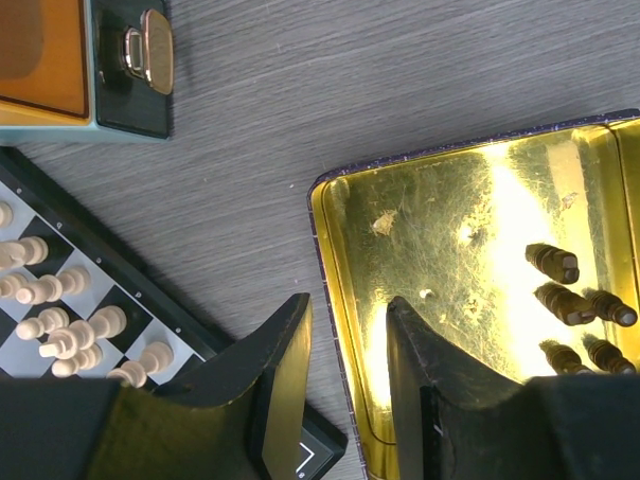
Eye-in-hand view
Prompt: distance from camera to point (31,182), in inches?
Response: 11.3 inches

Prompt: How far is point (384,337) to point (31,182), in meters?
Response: 0.232 meters

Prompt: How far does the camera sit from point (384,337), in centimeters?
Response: 27.5 centimeters

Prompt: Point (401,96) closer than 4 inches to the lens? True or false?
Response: false

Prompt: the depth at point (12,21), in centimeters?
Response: 16.7 centimeters

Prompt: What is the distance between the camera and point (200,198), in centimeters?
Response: 28.7 centimeters

